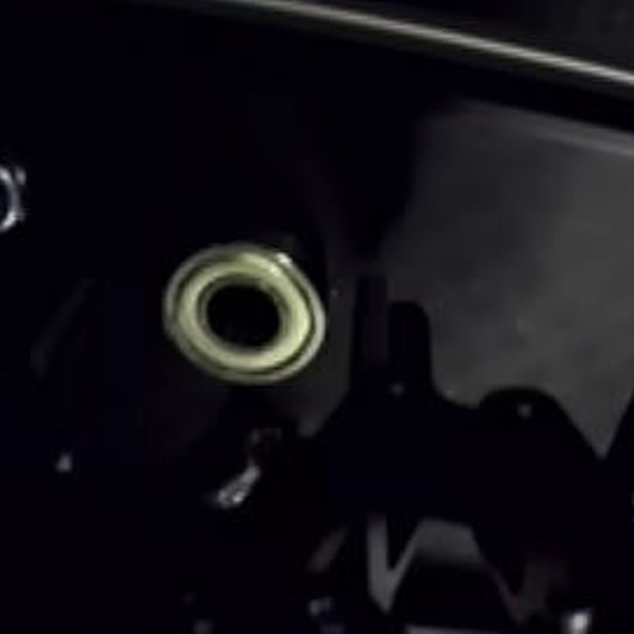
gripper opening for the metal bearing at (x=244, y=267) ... 3.4 centimeters
